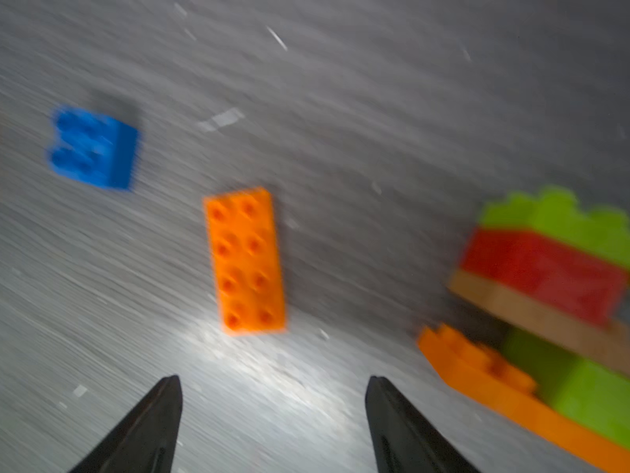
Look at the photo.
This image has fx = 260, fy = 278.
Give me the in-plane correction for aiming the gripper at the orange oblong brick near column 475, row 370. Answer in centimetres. right: 6.7 and up: 0.8
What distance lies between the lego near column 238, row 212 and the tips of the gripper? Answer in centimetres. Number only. 7.2
